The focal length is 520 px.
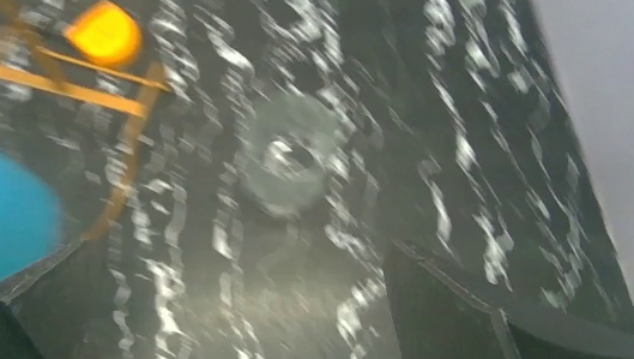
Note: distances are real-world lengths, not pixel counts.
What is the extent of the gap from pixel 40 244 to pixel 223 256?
0.761 ft

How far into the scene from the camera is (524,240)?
0.485 m

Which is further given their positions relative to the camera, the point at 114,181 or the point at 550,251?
the point at 550,251

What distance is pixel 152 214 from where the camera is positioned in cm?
44.7

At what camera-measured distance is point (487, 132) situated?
519mm

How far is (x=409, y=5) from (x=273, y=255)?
0.987 ft

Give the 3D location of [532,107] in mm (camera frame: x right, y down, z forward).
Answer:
(206, -69, 535)

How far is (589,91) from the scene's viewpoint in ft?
1.672

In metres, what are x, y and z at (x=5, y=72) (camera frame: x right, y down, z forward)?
(-0.307, -0.106, 0.475)

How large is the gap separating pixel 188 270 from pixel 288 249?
0.289ft

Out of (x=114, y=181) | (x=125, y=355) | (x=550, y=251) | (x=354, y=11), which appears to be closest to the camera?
(x=125, y=355)

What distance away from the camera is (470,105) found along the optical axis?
0.527m

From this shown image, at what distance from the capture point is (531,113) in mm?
533

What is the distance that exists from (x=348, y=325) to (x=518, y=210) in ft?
0.619

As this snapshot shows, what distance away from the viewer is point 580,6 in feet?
1.676

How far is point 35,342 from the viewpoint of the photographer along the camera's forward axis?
0.099 metres

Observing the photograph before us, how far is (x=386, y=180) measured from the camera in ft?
1.602

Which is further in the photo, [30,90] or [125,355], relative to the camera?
[30,90]

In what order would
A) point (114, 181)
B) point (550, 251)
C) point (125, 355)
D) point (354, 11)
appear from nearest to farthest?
point (125, 355)
point (114, 181)
point (550, 251)
point (354, 11)

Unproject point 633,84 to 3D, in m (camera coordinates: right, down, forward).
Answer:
(0.252, -0.076, 0.454)

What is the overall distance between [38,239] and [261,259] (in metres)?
0.245

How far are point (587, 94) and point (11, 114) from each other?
0.540 meters

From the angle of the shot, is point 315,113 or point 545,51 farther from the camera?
point 545,51
